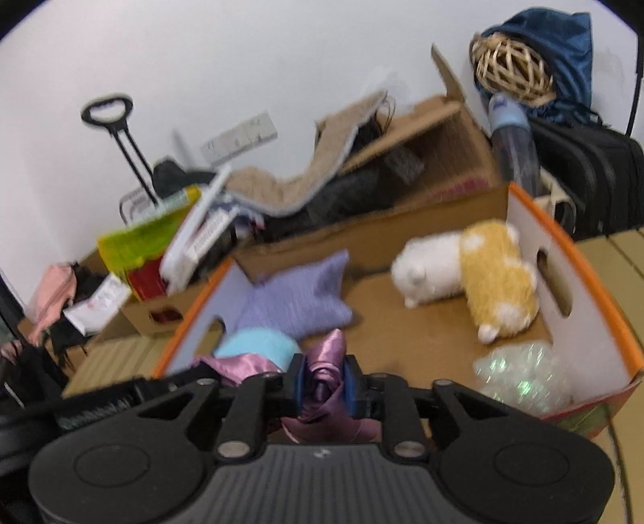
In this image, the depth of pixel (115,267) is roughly 0.34 meters.
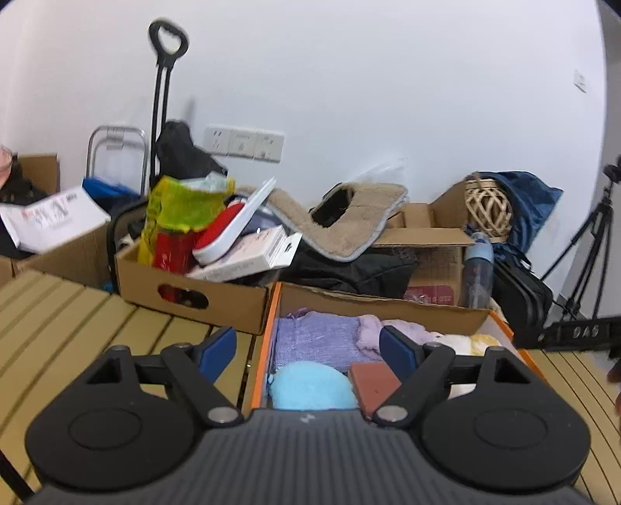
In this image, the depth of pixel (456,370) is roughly 0.08 meters.
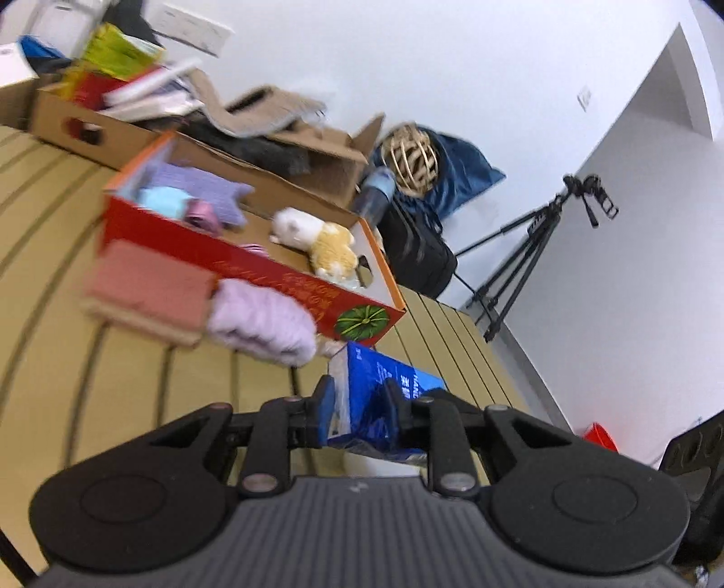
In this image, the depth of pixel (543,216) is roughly 1.04 meters.
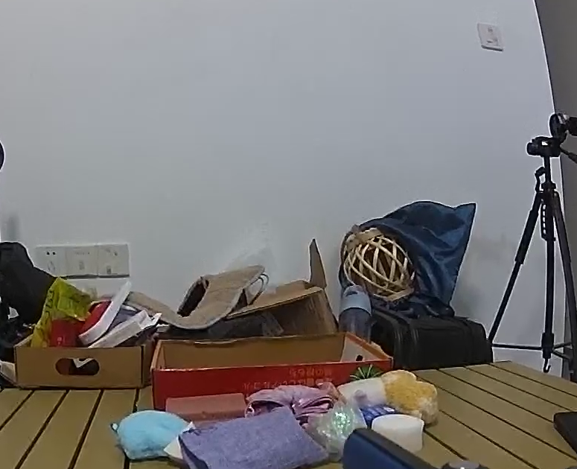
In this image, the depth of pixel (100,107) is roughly 1.47 meters.
